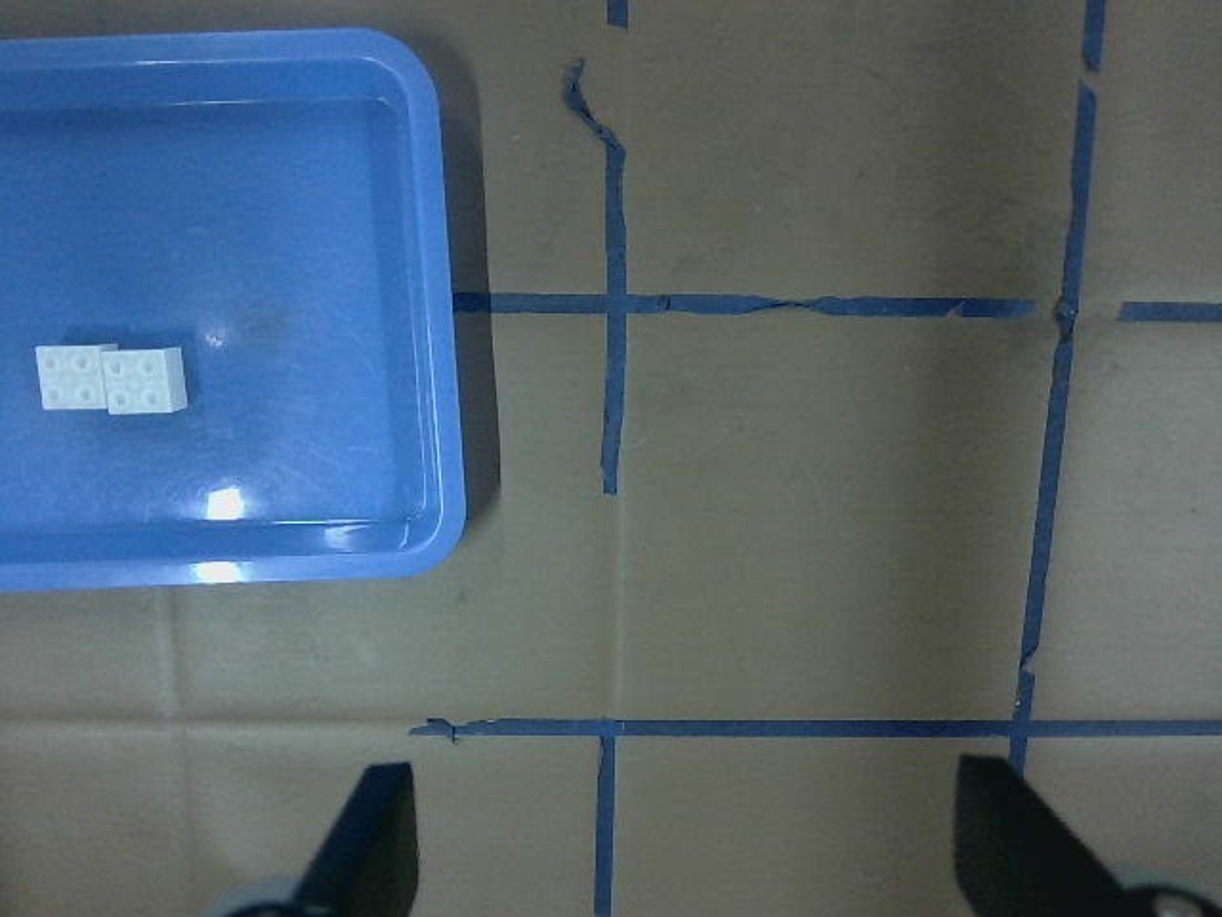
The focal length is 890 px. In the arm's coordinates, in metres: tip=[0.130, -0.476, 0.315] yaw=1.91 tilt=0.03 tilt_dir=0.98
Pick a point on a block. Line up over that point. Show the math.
Block: pixel (146, 383)
Where the gripper would land: (626, 483)
Error right in the image ≈ -0.241 m
Error up in the image ≈ 0.063 m
Image right, in the arm's axes = (cos(yaw), sin(yaw)) = (cos(1.91), sin(1.91)) = (-0.333, 0.943)
Image up, in the arm's axes = (-sin(yaw), cos(yaw)) = (-0.943, -0.333)
Move = error right × image right + error up × image up = -0.241 × (-0.333, 0.943) + 0.063 × (-0.943, -0.333) = (0.021, -0.248) m
New position = tip + move = (0.130, -0.476) + (0.021, -0.248) = (0.151, -0.724) m
Length of the move = √(0.021² + (-0.248)²) = 0.249 m
Lined up to begin with (within 0.02 m)? 0.249 ≥ 0.02, so no
